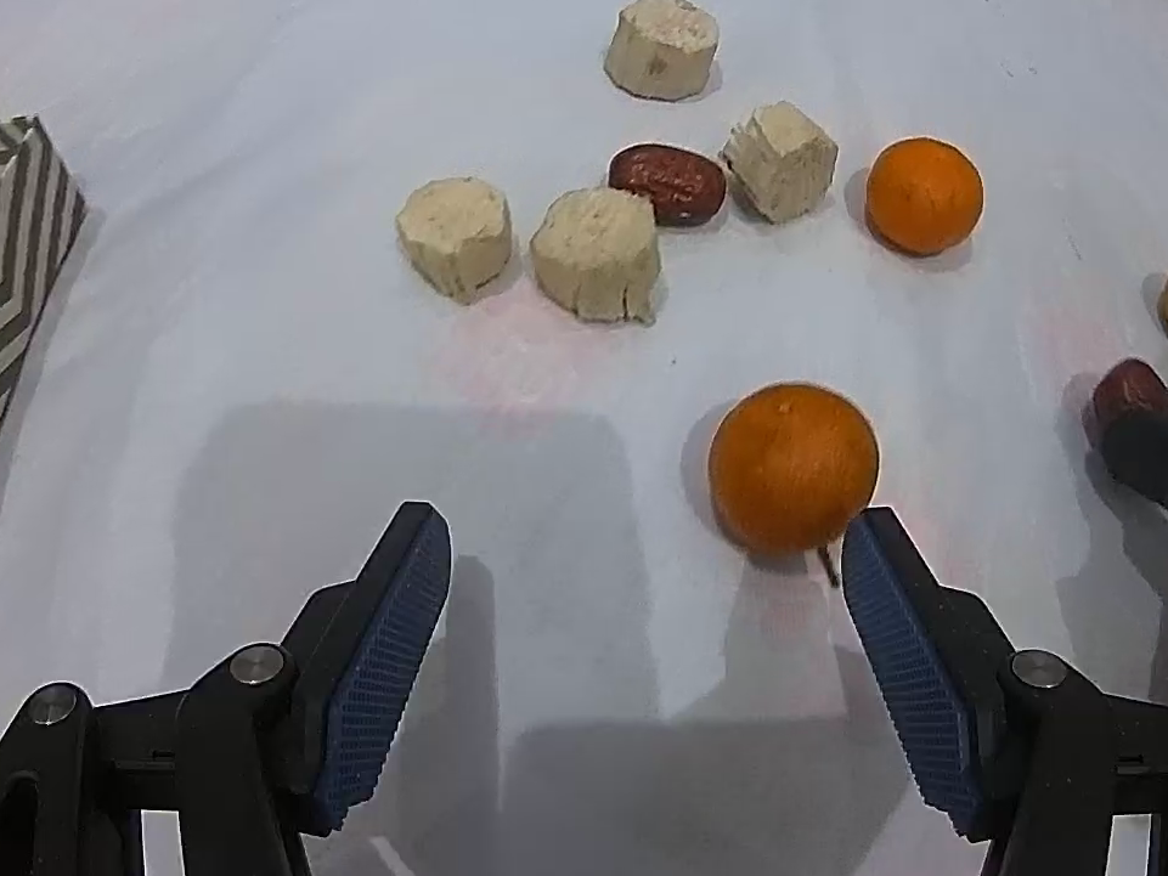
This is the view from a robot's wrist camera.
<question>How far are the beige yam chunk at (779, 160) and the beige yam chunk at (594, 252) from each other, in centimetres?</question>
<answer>around 5.3 centimetres</answer>
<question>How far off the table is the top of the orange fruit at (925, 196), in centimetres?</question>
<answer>around 2.4 centimetres</answer>
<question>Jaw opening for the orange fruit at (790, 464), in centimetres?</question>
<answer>around 3.1 centimetres</answer>
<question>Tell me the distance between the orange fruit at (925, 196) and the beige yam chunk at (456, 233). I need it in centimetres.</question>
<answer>around 11.5 centimetres</answer>
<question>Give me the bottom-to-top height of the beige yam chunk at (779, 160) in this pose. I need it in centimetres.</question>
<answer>around 2.4 centimetres</answer>
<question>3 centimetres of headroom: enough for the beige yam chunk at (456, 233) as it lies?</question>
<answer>yes</answer>
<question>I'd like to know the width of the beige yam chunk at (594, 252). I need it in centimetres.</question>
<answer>around 2.7 centimetres</answer>
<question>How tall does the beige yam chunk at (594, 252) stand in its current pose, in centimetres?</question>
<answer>around 1.8 centimetres</answer>
